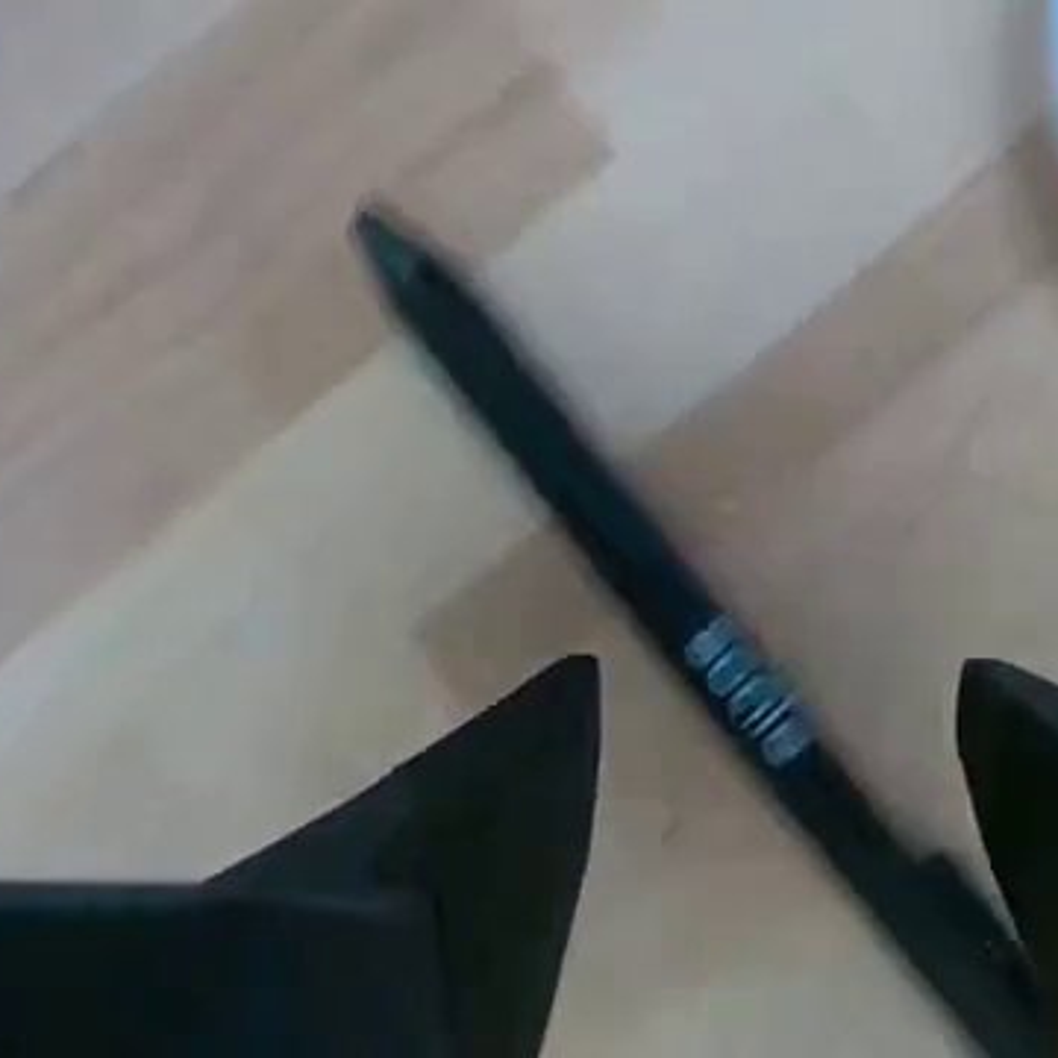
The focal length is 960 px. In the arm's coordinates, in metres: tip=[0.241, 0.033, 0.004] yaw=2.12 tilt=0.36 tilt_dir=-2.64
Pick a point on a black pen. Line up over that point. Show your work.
Black pen: at (601, 530)
Going straight down, the gripper lands at: (755, 699)
Gap right in the image ≈ -0.018 m
Gap up in the image ≈ 0.020 m
Image right, in the arm's axes = (cos(yaw), sin(yaw)) = (cos(2.12), sin(2.12)) = (-0.522, 0.853)
Image up, in the arm's axes = (-sin(yaw), cos(yaw)) = (-0.853, -0.522)
Move = gap right × image right + gap up × image up = -0.018 × (-0.522, 0.853) + 0.020 × (-0.853, -0.522) = (-0.008, -0.026) m
Target = tip + move = (0.241, 0.033) + (-0.008, -0.026) = (0.233, 0.007) m
Distance to move = √((-0.008)² + (-0.026)²) = 0.027 m
Lined up before the move (within 0.02 m)? 0.027 ≥ 0.02, so no
